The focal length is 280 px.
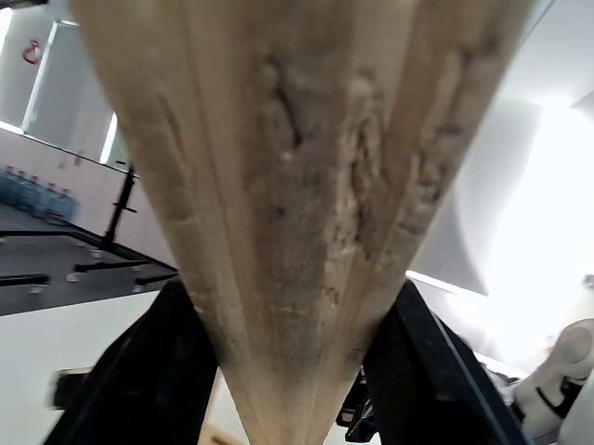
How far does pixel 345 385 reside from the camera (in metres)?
0.08

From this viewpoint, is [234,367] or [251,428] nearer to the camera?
[234,367]

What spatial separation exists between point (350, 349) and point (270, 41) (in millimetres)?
64

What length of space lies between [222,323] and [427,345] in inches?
1.70

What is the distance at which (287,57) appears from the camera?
0.03m

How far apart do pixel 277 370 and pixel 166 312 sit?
0.03m

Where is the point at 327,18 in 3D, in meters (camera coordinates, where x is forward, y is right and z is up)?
(0.032, 0.003, 0.026)

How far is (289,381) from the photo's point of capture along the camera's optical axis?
0.07 meters

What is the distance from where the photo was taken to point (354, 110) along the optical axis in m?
0.04

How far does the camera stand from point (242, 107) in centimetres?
3.8

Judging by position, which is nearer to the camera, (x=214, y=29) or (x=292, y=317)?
(x=214, y=29)

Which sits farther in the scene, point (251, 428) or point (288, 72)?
point (251, 428)

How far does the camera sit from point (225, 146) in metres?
0.04

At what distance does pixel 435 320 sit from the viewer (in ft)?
0.20

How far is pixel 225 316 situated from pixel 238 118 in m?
0.04

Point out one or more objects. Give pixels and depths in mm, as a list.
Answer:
- leg [298,184]: 43 mm

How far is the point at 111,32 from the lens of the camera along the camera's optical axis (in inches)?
1.33

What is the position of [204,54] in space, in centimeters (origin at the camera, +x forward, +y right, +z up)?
(3.5, -1.1, 2.3)
